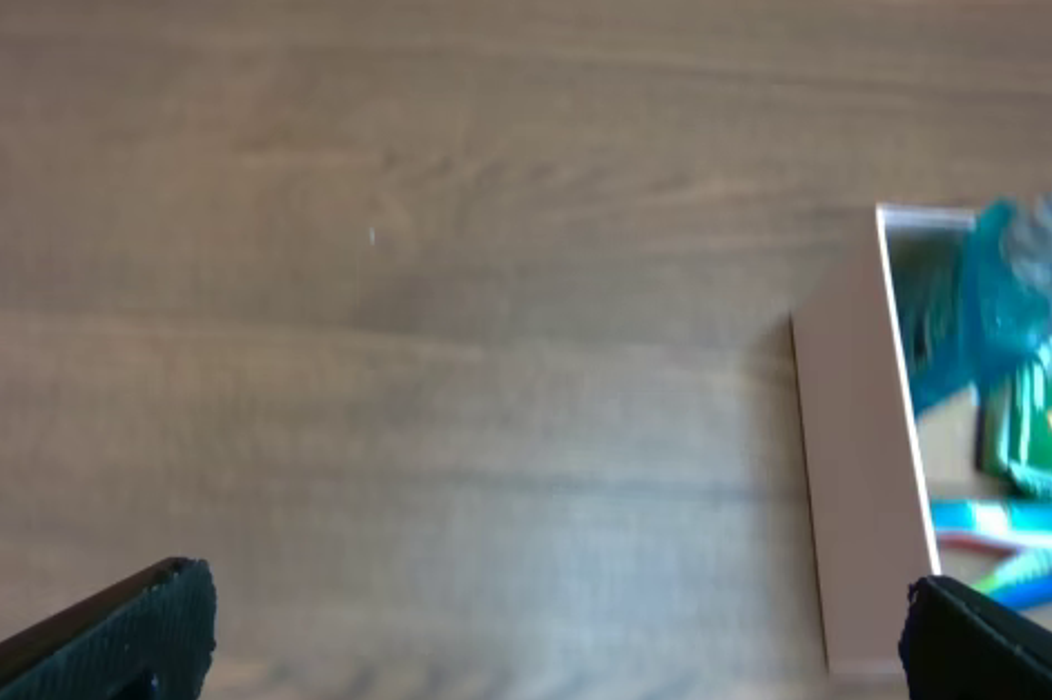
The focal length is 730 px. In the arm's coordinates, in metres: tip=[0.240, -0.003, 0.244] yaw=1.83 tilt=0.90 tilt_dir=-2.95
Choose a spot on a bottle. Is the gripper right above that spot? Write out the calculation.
Bottle: at (981, 286)
Where the gripper would land: (501, 660)
Gap right in the picture ≈ 0.170 m
Gap up in the picture ≈ 0.125 m
Picture right, in the arm's axes = (cos(yaw), sin(yaw)) = (cos(1.83), sin(1.83)) = (-0.256, 0.967)
Picture up, in the arm's axes = (-sin(yaw), cos(yaw)) = (-0.967, -0.256)
Move = gap right · picture right + gap up · picture up = 0.170 · (-0.256, 0.967) + 0.125 · (-0.967, -0.256) = (-0.164, 0.132) m
Goal = tip + move = (0.240, -0.003) + (-0.164, 0.132) = (0.076, 0.129) m
Length of the move = √((-0.164)² + 0.132²) = 0.211 m
Lined up (within 0.02 m)? 0.211 ≥ 0.02, so no
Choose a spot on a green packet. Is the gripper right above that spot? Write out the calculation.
Green packet: at (1046, 433)
Where the gripper would land: (501, 660)
Gap right in the picture ≈ 0.265 m
Gap up in the picture ≈ 0.105 m
Picture right, in the arm's axes = (cos(yaw), sin(yaw)) = (cos(1.83), sin(1.83)) = (-0.256, 0.967)
Picture up, in the arm's axes = (-sin(yaw), cos(yaw)) = (-0.967, -0.256)
Move = gap right · picture right + gap up · picture up = 0.265 · (-0.256, 0.967) + 0.105 · (-0.967, -0.256) = (-0.169, 0.229) m
Goal = tip + move = (0.240, -0.003) + (-0.169, 0.229) = (0.071, 0.226) m
Length of the move = √((-0.169)² + 0.229²) = 0.285 m
Lined up (within 0.02 m)? 0.285 ≥ 0.02, so no
